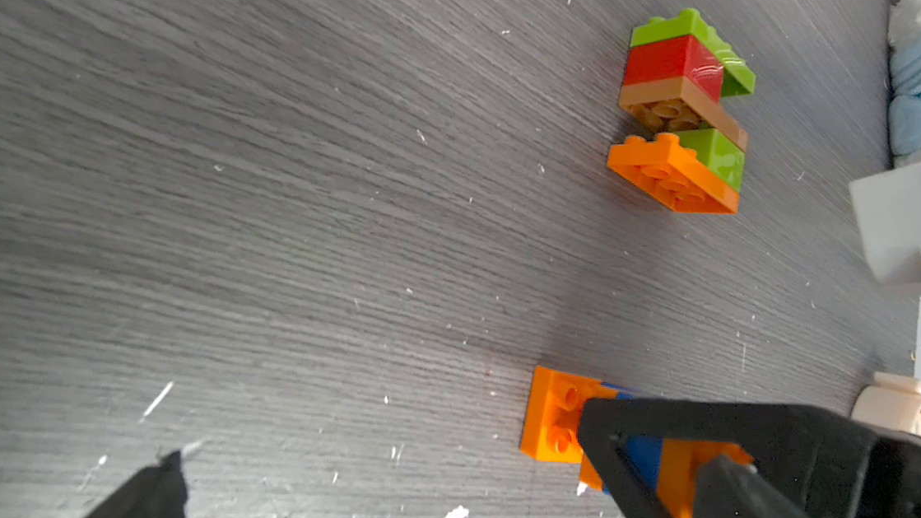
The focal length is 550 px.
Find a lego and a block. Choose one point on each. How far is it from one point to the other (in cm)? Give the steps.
Lego: at (672, 107), depth ≈ 25.1 cm
Block: at (660, 165), depth ≈ 24.3 cm
Offset in the image plane ≈ 2.7 cm
Depth offset = 25.1 - 24.3 = 0.8 cm
Straight-line distance = √(offset in the image plane² + depth offset²) = √(2.7² + 0.8²) = 2.8 cm
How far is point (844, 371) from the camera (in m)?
0.442
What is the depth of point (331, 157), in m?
0.171
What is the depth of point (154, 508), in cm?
8.9
